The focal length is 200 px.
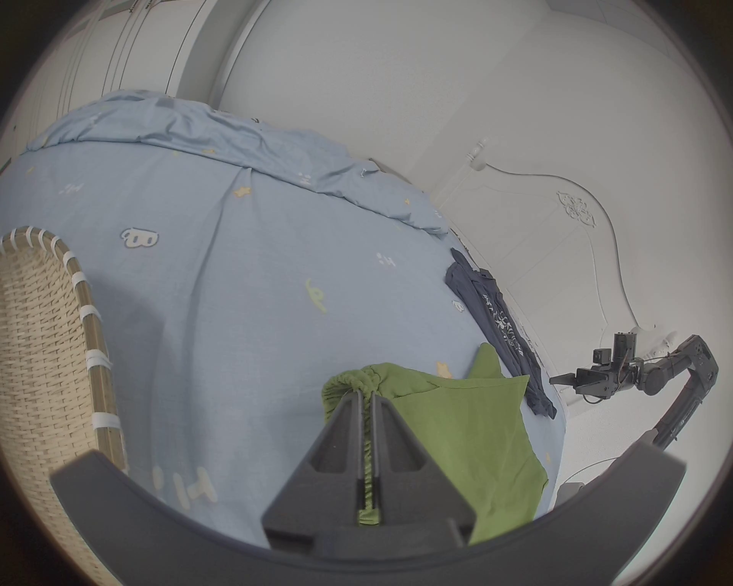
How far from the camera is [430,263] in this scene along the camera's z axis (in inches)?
21.60

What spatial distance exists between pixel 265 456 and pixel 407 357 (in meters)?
0.208

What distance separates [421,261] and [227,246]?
444 mm

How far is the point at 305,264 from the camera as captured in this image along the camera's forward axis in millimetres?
271

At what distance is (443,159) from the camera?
4.080 ft

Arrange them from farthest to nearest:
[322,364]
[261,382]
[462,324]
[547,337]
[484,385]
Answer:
1. [547,337]
2. [462,324]
3. [484,385]
4. [322,364]
5. [261,382]

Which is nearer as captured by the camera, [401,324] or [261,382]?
[261,382]

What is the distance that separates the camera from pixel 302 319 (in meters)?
0.216

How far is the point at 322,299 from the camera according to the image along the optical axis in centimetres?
25.0

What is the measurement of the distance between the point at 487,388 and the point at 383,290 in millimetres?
231

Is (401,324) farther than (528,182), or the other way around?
(528,182)

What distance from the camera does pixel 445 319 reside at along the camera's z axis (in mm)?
397

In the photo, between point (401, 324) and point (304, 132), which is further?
point (304, 132)

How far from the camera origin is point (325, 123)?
1068mm

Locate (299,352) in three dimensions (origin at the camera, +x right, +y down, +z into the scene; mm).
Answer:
(-67, 59, 189)

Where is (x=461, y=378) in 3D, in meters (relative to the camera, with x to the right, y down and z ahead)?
(0.164, 0.146, 0.305)

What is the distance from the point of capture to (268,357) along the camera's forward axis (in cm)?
16.8

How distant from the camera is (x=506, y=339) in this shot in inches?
20.48

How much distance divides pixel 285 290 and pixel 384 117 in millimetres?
1568

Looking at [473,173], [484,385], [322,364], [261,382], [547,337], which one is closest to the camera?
[261,382]

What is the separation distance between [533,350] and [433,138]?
1671 millimetres

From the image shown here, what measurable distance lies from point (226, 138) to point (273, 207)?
0.821 ft

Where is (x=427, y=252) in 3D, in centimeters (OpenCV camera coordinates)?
(19.1, -12.6, 59.5)
